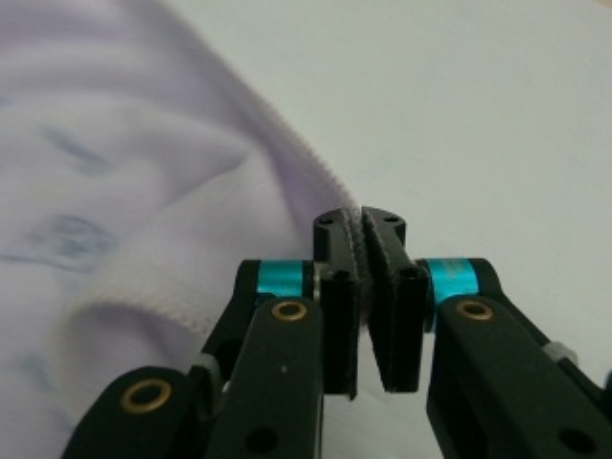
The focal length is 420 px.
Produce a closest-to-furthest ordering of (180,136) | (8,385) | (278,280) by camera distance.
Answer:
1. (278,280)
2. (8,385)
3. (180,136)

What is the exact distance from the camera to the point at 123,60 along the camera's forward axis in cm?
16.7

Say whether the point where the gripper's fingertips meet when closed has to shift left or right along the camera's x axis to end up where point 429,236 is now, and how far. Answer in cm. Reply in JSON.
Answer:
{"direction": "right", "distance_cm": 3.4}

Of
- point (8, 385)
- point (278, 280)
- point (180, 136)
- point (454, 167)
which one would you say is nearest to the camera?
point (278, 280)

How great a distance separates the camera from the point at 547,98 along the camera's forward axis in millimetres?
191

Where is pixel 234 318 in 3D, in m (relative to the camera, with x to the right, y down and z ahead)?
(-0.013, 0.016, 0.073)

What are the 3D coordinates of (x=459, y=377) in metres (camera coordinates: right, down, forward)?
(0.023, 0.022, 0.061)

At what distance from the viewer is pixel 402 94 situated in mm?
180

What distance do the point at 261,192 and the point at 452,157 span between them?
0.294ft

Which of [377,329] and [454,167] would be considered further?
[454,167]

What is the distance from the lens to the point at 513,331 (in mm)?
62

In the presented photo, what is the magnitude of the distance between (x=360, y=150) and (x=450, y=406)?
0.113 metres

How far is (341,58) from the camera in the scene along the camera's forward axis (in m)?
0.185

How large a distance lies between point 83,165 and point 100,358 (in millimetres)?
69

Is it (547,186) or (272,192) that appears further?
(547,186)

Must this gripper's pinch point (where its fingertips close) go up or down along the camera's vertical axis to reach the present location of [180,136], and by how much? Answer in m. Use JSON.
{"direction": "up", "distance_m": 0.037}

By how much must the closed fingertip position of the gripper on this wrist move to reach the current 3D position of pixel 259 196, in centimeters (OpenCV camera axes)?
(-2.3, -1.6, 0.4)

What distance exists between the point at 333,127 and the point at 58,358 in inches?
4.75

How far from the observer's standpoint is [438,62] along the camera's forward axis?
19.3 cm

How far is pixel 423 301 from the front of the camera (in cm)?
7.6

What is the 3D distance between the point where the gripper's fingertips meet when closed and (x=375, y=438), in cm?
5.4

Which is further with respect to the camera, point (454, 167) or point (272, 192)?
point (454, 167)

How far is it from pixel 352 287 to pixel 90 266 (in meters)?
0.087

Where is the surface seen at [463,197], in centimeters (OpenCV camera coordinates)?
(6.1, -1.2, 15.9)

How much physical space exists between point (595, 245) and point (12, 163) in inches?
8.37

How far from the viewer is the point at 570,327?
0.140 m

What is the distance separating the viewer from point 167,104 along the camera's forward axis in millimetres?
148
